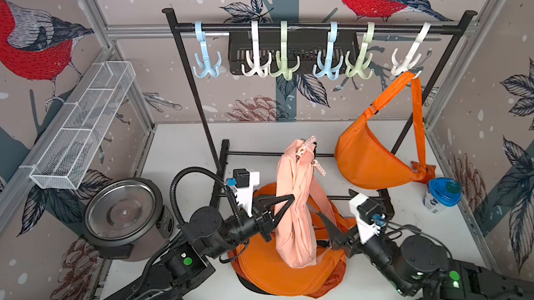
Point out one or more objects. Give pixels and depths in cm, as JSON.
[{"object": "white wire mesh basket", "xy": [89, 114], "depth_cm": 82.6}]
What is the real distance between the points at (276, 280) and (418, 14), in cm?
91.0
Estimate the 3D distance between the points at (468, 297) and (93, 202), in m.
0.876
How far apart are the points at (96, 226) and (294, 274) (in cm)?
52.3
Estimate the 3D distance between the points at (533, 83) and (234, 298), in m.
0.955
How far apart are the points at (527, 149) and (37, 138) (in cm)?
121.9
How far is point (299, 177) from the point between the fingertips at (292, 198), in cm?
4.9
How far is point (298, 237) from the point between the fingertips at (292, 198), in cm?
8.3
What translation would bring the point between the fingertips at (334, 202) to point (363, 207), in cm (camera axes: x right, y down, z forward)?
2.2, -1.6, -12.9
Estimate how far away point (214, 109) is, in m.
1.234
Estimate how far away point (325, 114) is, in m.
1.253
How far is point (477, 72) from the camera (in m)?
1.009
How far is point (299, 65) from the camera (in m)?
0.712
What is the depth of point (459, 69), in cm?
104.8
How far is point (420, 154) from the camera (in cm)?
86.3
